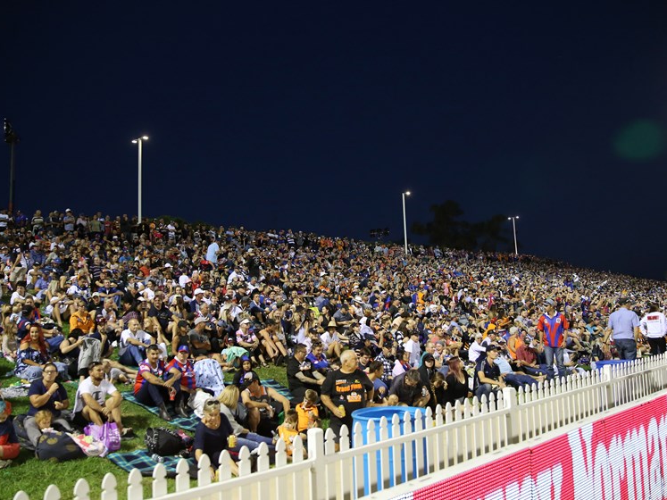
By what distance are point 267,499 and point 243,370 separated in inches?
262

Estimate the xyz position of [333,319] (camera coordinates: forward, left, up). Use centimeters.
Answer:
(1644, 0, -198)

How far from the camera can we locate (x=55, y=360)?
10.1 meters

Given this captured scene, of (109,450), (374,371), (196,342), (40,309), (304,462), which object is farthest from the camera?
(40,309)

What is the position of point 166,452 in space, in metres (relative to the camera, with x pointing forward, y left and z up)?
(7.20, 2.10, -2.54)

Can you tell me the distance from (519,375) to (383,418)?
9017 millimetres

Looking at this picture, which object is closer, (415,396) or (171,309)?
(415,396)

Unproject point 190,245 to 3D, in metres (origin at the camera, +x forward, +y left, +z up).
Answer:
(24.33, 6.05, 0.21)

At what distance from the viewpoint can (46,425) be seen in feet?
23.2

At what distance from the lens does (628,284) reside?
48.7 metres

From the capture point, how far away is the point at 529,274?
138ft

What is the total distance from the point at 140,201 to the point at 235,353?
19095 millimetres

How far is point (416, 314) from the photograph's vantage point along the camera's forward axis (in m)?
19.0

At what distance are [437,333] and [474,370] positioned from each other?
107 inches

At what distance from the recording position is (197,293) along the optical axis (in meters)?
15.0

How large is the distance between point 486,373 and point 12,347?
355 inches

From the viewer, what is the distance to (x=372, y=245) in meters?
40.7

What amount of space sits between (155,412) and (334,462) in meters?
5.88

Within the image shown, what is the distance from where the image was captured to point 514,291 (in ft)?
99.3

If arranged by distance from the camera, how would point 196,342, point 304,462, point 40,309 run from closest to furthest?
point 304,462, point 196,342, point 40,309

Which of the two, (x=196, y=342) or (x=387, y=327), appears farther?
(x=387, y=327)

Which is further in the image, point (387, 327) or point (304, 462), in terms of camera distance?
point (387, 327)

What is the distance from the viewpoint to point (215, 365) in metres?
10.0
